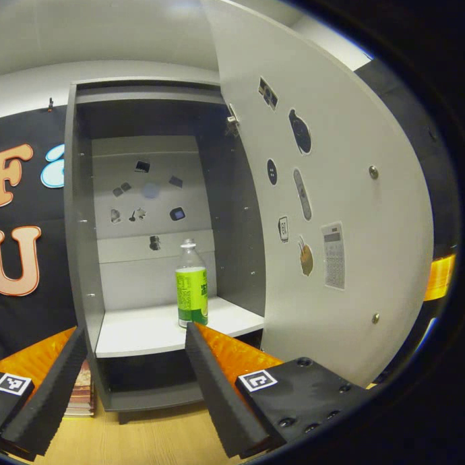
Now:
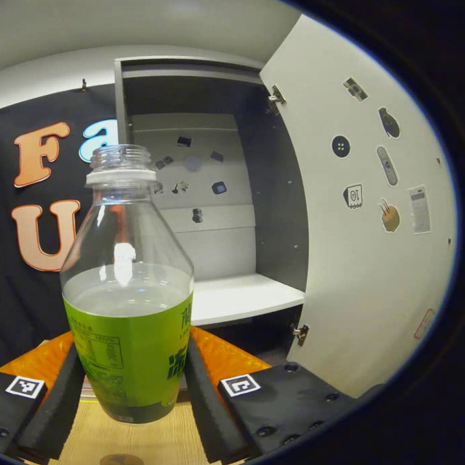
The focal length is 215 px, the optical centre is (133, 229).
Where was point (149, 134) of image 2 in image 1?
[107, 160]
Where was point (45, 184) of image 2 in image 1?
[7, 209]
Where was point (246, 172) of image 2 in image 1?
[205, 196]
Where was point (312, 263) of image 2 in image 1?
[268, 289]
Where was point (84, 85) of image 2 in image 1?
[51, 104]
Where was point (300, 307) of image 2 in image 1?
[260, 332]
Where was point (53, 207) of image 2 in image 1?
[15, 233]
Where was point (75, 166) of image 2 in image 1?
[36, 191]
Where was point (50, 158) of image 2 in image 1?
[13, 182]
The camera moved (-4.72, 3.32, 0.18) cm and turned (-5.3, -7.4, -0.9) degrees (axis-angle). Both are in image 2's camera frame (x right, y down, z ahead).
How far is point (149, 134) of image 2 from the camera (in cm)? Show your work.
Match in image 1: (107, 160)
Lens distortion: too large to triangulate
Depth ≈ 64.2 cm
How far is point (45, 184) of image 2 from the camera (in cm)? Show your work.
Match in image 1: (7, 209)
Lens distortion: too large to triangulate
Depth ≈ 80.9 cm
